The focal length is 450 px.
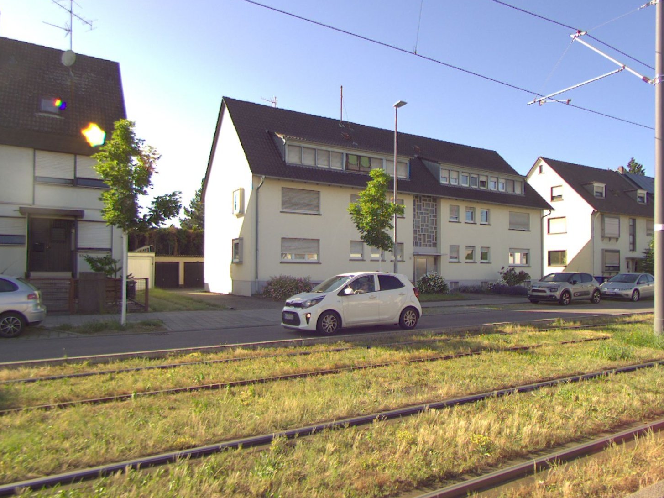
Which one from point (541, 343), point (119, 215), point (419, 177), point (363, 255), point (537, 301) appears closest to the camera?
point (541, 343)

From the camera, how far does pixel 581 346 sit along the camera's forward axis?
330 inches

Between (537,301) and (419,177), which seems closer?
(537,301)

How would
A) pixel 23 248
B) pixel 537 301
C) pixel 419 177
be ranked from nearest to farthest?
pixel 23 248, pixel 537 301, pixel 419 177

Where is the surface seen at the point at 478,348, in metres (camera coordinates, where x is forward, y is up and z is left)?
(7.87, -1.69, -2.57)

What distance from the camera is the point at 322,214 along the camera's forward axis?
25596 millimetres

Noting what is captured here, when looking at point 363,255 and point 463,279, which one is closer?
point 363,255

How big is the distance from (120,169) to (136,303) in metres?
6.89

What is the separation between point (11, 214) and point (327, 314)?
49.9 ft

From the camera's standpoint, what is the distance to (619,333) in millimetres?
9387

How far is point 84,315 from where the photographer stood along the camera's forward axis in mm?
11565

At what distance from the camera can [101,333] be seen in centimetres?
1085

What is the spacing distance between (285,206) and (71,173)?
33.5 feet

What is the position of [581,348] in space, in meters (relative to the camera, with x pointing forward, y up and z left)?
(8.33, -1.77, -4.62)

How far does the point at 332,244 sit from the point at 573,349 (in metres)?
18.7

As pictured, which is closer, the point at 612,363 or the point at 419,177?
the point at 612,363

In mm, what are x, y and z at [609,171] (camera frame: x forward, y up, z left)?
(47454, 7738, -28976)

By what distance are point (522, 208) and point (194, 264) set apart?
2721cm

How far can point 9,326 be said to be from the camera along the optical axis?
1026cm

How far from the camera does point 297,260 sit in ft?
81.2

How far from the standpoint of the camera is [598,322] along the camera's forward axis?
39.0 feet

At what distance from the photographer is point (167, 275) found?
3769 cm

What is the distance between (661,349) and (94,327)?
41.0 feet
